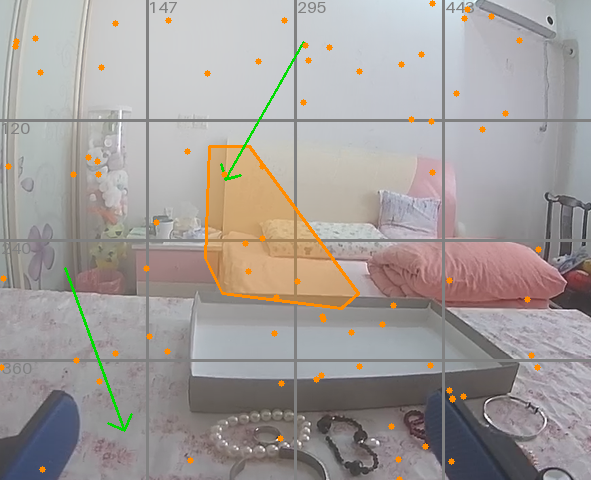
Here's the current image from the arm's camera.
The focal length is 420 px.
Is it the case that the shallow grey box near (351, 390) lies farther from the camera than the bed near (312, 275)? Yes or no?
No
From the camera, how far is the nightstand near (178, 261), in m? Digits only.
2.07
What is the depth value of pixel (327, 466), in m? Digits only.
0.26
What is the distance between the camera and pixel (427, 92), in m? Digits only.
2.54
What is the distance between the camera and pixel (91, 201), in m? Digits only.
2.06
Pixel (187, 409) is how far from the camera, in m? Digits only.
0.31
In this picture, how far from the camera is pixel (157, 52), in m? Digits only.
2.17
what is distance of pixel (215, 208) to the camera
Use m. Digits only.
2.42
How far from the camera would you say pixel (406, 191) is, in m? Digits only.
2.55
